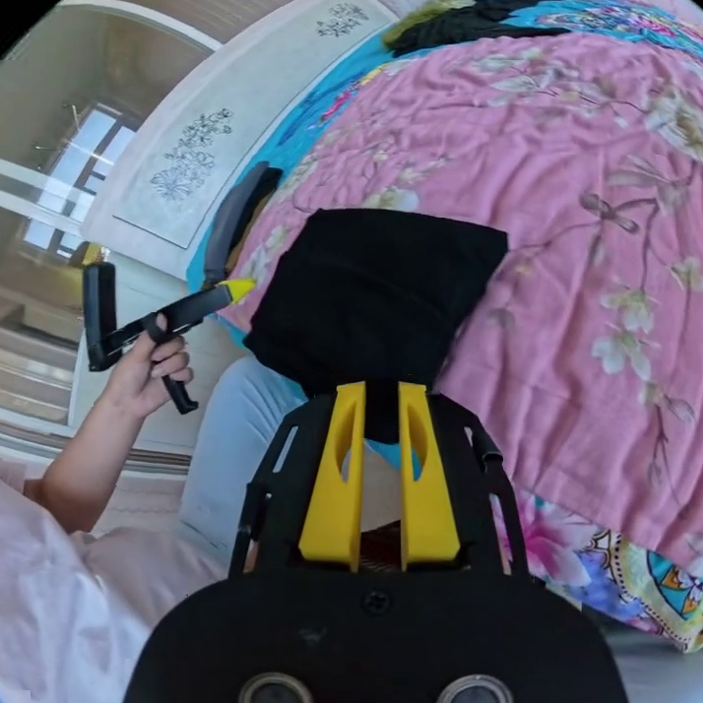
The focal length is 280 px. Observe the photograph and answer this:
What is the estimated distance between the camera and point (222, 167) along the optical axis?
116.8 cm

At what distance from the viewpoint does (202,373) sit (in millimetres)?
1653

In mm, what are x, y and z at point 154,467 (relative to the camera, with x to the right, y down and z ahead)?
(-1371, 731, 1523)

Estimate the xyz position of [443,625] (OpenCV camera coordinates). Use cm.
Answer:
(1.6, 4.9, 3.2)

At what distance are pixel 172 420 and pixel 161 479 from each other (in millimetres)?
423

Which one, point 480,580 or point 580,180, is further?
point 580,180

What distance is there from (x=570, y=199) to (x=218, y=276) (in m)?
0.857

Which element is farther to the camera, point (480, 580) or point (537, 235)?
point (537, 235)

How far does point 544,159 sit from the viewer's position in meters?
0.254

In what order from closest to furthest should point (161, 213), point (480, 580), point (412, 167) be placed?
point (480, 580) → point (412, 167) → point (161, 213)

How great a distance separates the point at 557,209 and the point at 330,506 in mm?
345

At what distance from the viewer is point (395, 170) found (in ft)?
1.385

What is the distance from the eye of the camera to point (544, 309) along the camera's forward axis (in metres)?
0.220

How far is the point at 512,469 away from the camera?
0.199 meters

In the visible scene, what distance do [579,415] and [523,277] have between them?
0.480 ft

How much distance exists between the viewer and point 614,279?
7.00 inches

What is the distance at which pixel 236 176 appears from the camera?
1223 mm

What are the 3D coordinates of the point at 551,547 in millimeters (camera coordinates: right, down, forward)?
(180, 175, 166)

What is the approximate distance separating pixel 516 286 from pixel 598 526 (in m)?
0.240

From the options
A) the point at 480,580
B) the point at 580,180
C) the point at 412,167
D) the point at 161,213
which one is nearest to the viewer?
the point at 480,580

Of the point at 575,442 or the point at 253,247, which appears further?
the point at 253,247

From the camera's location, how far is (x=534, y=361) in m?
0.212

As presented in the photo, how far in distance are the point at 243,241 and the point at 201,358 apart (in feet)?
3.549
